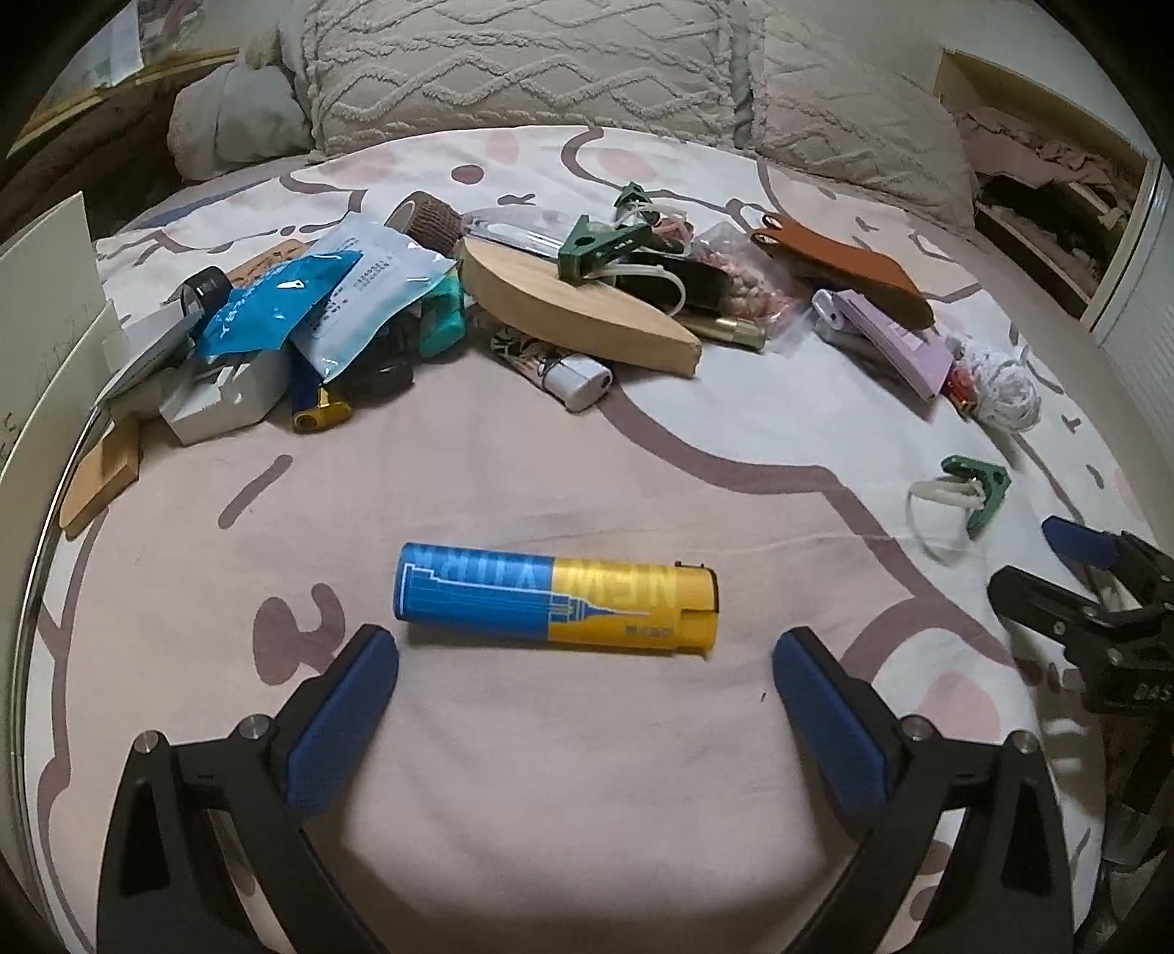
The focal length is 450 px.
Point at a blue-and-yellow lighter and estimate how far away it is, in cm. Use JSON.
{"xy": [486, 591], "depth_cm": 9.9}
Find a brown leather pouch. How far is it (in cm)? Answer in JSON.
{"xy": [841, 266], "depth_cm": 17.6}
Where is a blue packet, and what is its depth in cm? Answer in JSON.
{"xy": [258, 316], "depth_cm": 12.6}
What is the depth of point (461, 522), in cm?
12.0
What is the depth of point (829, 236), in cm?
31.3
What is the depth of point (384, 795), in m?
0.076
